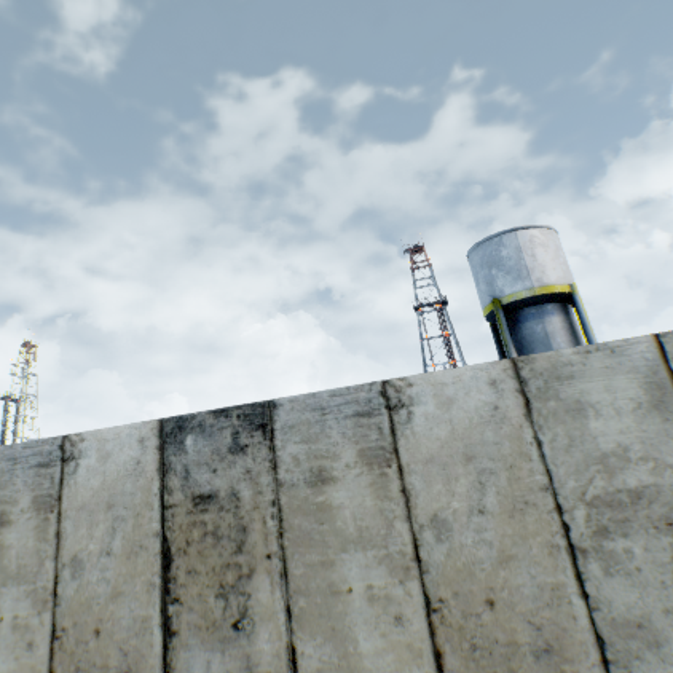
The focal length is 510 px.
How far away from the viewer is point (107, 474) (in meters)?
5.57

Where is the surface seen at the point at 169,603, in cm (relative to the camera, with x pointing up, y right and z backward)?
(-249, -161, -513)

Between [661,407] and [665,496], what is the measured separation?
70 cm

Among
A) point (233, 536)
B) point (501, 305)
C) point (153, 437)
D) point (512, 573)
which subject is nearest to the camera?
point (512, 573)

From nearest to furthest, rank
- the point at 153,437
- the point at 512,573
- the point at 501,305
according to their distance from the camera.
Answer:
the point at 512,573 → the point at 153,437 → the point at 501,305

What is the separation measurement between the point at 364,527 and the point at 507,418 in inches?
64.0

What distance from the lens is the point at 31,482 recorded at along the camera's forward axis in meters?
5.75

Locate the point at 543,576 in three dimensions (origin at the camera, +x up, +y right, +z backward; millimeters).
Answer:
(-1880, 1635, -4575)

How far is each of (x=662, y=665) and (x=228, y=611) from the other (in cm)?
344

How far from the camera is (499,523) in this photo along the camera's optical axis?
4722 mm

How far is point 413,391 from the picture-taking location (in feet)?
16.8

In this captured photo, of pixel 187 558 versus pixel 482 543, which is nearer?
pixel 482 543

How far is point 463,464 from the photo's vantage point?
4881mm

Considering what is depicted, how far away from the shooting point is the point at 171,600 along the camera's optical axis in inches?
202

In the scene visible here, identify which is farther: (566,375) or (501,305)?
(501,305)

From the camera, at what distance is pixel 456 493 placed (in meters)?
4.84

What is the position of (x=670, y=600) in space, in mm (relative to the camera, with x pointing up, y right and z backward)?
(-1930, 2487, -4382)

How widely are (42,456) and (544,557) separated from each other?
5.19 metres

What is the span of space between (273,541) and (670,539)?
10.7 ft

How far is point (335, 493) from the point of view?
505cm

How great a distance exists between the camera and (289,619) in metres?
4.89

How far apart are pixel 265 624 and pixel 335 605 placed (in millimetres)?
671
